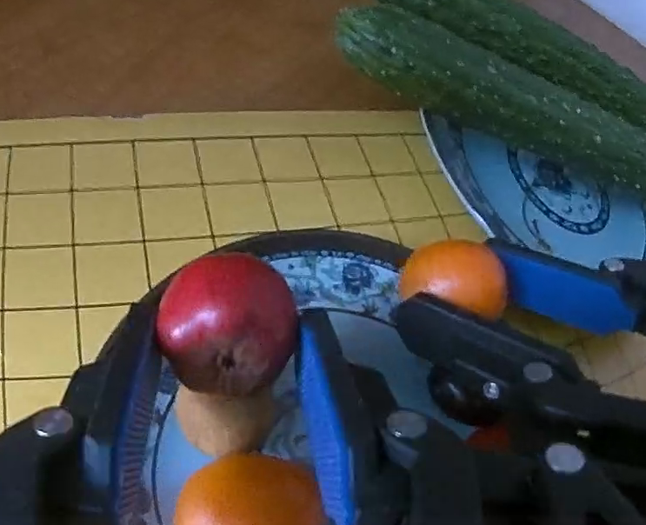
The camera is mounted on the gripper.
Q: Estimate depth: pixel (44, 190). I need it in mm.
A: about 165 millimetres
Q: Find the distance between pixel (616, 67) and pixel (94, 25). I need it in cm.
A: about 26.7 centimetres
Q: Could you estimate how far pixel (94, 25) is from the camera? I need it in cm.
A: about 21.8 centimetres
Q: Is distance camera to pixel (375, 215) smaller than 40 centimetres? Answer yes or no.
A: yes
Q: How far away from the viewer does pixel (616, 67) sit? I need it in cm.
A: about 23.6 centimetres
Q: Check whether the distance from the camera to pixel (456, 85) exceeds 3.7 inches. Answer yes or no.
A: yes
